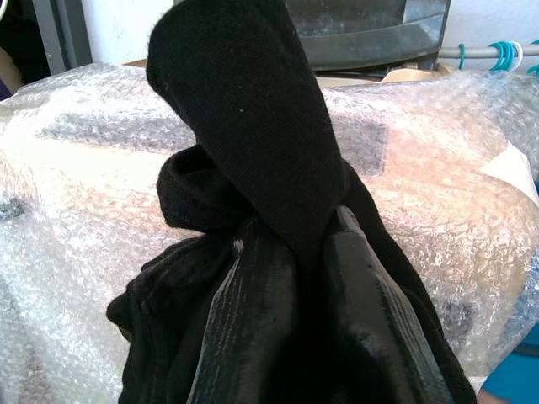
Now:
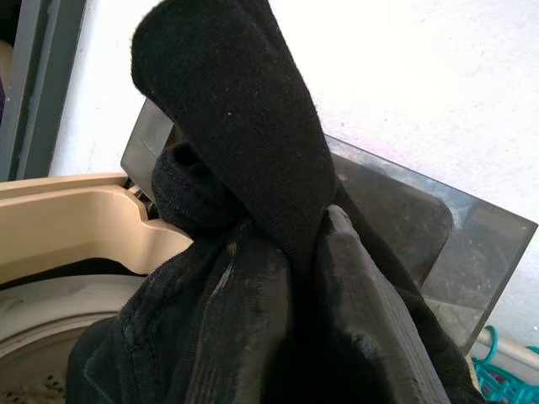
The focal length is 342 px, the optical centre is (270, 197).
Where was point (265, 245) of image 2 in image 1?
on the gripper
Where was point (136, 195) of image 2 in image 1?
hidden
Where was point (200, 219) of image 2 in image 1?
on the gripper
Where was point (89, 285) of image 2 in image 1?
hidden
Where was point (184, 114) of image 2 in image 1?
on the gripper
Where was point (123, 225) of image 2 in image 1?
hidden
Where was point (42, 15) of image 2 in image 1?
out of view
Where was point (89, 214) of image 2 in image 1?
hidden
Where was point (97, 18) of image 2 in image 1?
out of view
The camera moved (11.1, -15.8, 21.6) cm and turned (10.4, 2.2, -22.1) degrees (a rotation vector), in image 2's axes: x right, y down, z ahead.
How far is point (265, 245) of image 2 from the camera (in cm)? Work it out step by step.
In image 1: it moves with the camera, so can't triangulate
Depth ≈ 7.0 cm
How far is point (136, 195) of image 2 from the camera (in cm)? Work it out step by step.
In image 1: hidden, so can't triangulate
Depth ≈ 43.4 cm
